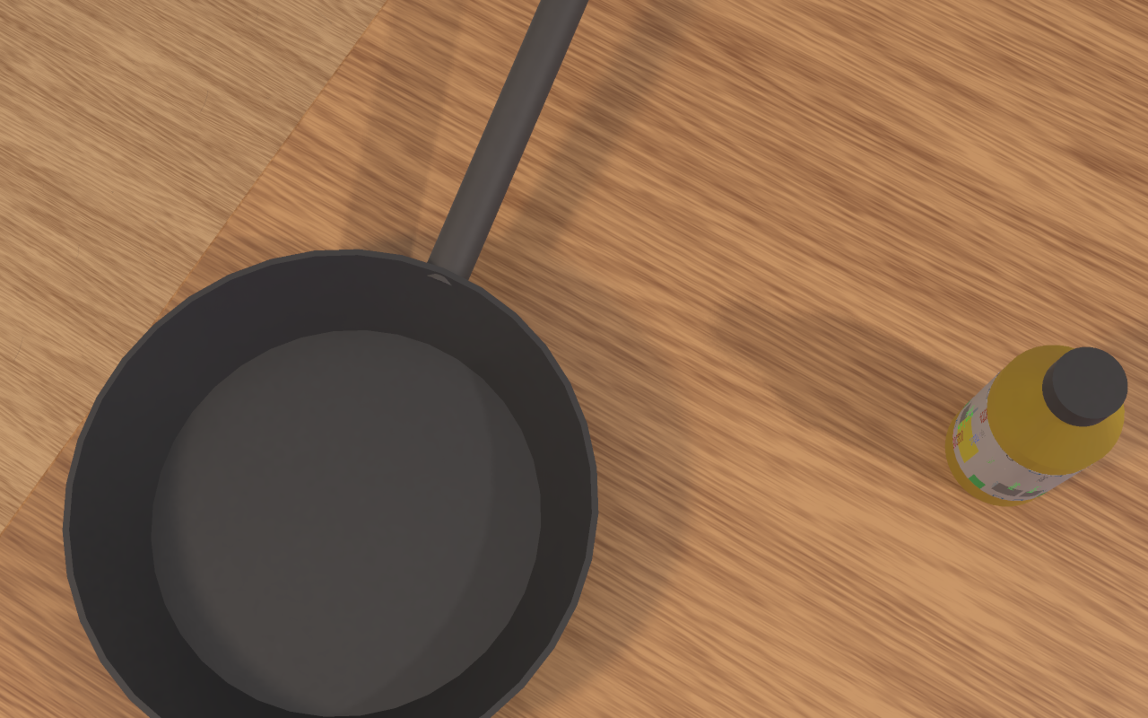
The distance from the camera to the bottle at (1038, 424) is 564 mm.
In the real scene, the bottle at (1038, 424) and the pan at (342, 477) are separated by 318 mm, point to point.
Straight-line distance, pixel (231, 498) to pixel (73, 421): 724 mm.
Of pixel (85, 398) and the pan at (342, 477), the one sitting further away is pixel (85, 398).
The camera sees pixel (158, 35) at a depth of 1425 mm.
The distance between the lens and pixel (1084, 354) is 549 mm.
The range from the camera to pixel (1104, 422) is 559 mm.
